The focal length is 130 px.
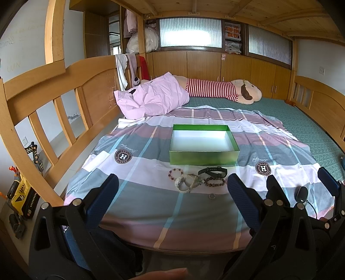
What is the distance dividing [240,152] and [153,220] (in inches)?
18.51

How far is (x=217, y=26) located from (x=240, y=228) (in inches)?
68.55

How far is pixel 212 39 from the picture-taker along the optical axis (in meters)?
1.16

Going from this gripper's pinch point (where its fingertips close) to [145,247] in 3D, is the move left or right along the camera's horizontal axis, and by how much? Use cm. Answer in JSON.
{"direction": "left", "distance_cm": 7.2}

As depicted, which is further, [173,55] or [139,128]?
[173,55]

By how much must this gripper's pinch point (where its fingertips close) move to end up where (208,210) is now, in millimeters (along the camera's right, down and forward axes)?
(110, 190, 221)

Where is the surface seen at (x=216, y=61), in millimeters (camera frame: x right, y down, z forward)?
(489, -841, 1241)

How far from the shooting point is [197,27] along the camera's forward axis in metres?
1.11

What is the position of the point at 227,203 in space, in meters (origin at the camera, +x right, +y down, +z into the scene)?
(0.178, 0.214, 0.362)

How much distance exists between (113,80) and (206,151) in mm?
763

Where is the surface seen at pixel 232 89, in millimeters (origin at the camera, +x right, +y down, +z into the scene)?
(595, -470, 1156)

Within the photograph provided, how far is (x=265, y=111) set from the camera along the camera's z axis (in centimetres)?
97.3

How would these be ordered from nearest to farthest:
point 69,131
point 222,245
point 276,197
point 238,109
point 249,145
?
1. point 276,197
2. point 222,245
3. point 69,131
4. point 249,145
5. point 238,109

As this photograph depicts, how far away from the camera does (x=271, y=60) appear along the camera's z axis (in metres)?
1.11

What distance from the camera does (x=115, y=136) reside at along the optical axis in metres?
0.67

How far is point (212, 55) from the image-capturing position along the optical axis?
1.22 m

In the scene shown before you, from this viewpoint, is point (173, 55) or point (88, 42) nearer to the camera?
point (173, 55)

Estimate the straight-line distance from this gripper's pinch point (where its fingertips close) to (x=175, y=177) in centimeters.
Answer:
36.1

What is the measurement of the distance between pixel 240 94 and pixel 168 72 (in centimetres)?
71.1

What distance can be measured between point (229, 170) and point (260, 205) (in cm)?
45.4

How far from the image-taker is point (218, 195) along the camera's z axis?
0.39m

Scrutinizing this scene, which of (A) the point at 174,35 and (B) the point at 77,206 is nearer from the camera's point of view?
(B) the point at 77,206

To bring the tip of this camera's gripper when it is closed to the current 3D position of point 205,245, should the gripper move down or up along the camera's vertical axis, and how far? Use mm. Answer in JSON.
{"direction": "down", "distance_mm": 255}

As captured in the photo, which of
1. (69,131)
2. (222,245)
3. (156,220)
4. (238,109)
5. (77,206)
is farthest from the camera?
(238,109)

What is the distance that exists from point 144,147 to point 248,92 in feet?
3.59

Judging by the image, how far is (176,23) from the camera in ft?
3.60

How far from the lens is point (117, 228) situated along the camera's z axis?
29.6cm
